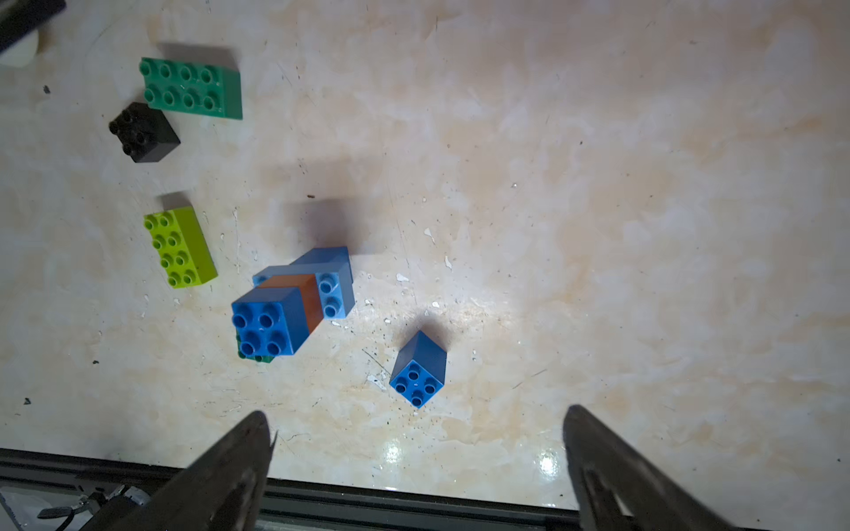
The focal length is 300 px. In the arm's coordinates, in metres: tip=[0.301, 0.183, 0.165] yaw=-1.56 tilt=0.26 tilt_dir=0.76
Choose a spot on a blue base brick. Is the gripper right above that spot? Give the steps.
Blue base brick: at (417, 380)
Going straight down, the gripper lands at: (451, 269)
Gap right in the image: about -0.021 m
Gap up in the image: about -0.075 m
Image right, in the arm's axes = (cos(yaw), sin(yaw)) = (cos(-1.56), sin(-1.56)) = (0.011, -1.000)
Image up, in the arm's axes = (-sin(yaw), cos(yaw)) = (1.000, 0.011)
Move = gap right * image right + gap up * image up = -0.021 * (0.011, -1.000) + (-0.075) * (1.000, 0.011) = (-0.075, 0.020) m
Goal = tip + move = (0.301, 0.183) + (-0.075, 0.020) = (0.226, 0.203) m
Length of the move = sqrt((-0.075)^2 + 0.020^2) = 0.078 m
Lined up (within 0.02 m)? 0.078 >= 0.02, so no
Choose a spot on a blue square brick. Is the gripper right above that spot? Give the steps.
Blue square brick: at (270, 317)
Going straight down, the gripper lands at: (451, 269)
Gap right in the image: about -0.088 m
Gap up in the image: about 0.002 m
Image right, in the arm's axes = (cos(yaw), sin(yaw)) = (cos(-1.56), sin(-1.56)) = (0.011, -1.000)
Image up, in the arm's axes = (-sin(yaw), cos(yaw)) = (1.000, 0.011)
Move = gap right * image right + gap up * image up = -0.088 * (0.011, -1.000) + 0.002 * (1.000, 0.011) = (0.001, 0.088) m
Goal = tip + move = (0.301, 0.183) + (0.001, 0.088) = (0.302, 0.271) m
Length of the move = sqrt(0.001^2 + 0.088^2) = 0.088 m
Lined up (within 0.02 m)? 0.088 >= 0.02, so no
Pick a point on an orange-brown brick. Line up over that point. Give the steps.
Orange-brown brick: at (287, 281)
Going straight down, the gripper lands at: (451, 269)
Gap right in the image: about -0.098 m
Gap up in the image: about 0.009 m (as if seen from straight overhead; perspective puts the point's pixel below the landing spot)
Image right, in the arm's axes = (cos(yaw), sin(yaw)) = (cos(-1.56), sin(-1.56)) = (0.011, -1.000)
Image up, in the arm's axes = (-sin(yaw), cos(yaw)) = (1.000, 0.011)
Move = gap right * image right + gap up * image up = -0.098 * (0.011, -1.000) + 0.009 * (1.000, 0.011) = (0.008, 0.098) m
Goal = tip + move = (0.301, 0.183) + (0.008, 0.098) = (0.309, 0.281) m
Length of the move = sqrt(0.008^2 + 0.098^2) = 0.098 m
Lined up before moving (within 0.02 m)? 0.098 >= 0.02, so no
